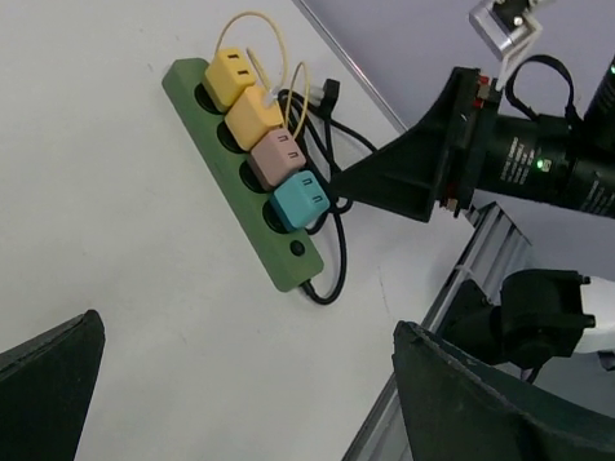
Query: Tell me the width of the yellow plug at pixel x=230, y=72 in the real world. I need it in mm.
Result: 48 millimeters
Query: Tell me how far into the scene the green power strip sits, measured from the camera. I need it in mm.
Result: 480 millimeters
